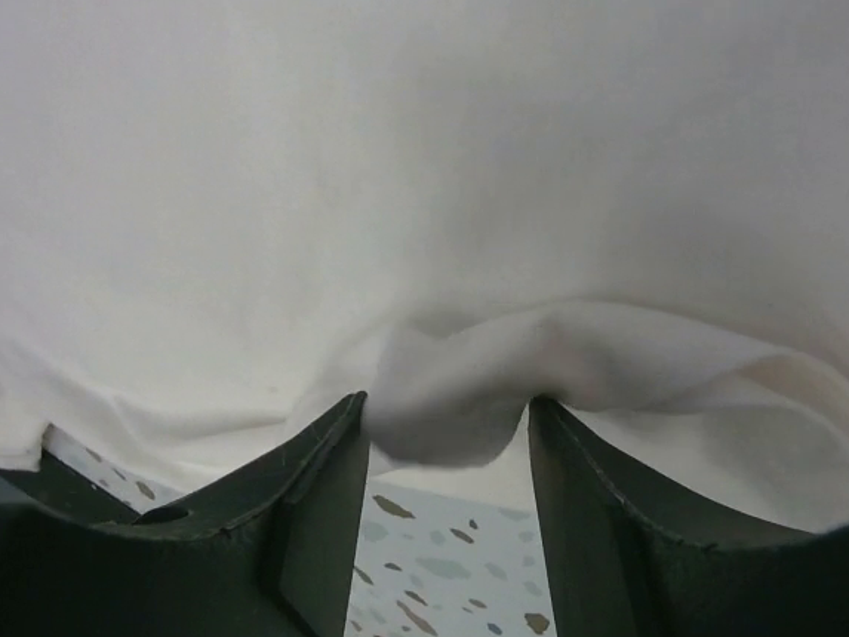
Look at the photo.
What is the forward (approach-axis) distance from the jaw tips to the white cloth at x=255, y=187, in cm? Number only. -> 5.3
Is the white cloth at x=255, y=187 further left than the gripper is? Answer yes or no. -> yes
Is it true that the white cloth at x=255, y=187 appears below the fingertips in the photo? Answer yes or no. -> no
